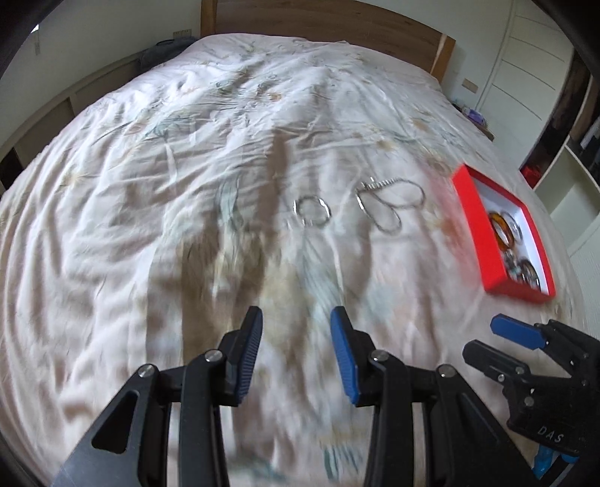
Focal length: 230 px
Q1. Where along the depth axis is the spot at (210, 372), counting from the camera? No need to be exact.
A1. 0.07 meters

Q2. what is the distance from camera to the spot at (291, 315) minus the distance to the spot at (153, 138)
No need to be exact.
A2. -0.07 meters

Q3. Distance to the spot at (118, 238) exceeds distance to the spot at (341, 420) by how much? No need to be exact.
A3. 0.04 meters

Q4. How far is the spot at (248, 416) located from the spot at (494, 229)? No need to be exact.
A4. 0.40 meters

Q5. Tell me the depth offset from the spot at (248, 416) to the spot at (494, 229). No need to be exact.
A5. 0.14 meters

